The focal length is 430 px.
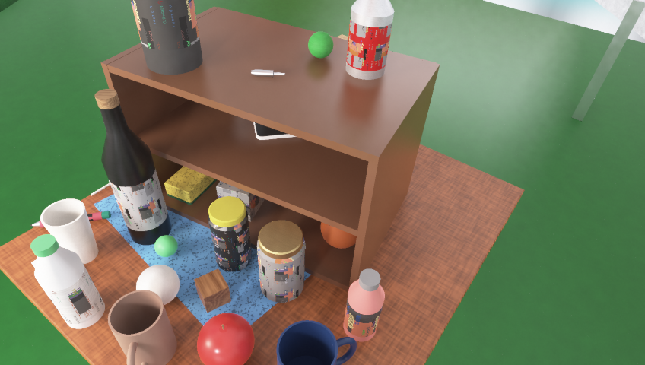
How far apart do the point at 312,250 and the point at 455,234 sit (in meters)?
0.295

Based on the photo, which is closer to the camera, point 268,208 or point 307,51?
point 307,51

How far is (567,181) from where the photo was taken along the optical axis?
7.821 feet

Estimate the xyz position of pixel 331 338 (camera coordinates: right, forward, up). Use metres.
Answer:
(0.012, 0.581, -0.213)

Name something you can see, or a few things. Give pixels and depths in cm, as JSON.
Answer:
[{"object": "mug", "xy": [312, 345], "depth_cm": 63.1}, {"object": "cup", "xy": [71, 232], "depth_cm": 70.0}, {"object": "ball", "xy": [320, 44], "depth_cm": 69.8}]

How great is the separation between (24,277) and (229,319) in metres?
0.400

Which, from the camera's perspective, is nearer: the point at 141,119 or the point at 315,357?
the point at 315,357

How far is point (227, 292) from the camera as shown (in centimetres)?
70.0

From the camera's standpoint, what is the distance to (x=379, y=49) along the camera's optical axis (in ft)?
2.135

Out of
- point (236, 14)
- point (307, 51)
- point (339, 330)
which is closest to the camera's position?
point (339, 330)

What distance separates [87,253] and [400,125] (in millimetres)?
584

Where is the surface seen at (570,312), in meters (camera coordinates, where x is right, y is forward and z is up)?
(1.028, 1.763, -0.537)

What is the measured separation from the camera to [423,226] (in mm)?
872

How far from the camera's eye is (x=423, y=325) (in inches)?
27.84

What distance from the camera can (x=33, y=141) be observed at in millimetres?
2414

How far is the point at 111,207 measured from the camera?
0.868 m

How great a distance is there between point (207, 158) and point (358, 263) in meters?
0.318

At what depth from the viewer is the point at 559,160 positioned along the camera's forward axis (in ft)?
8.268
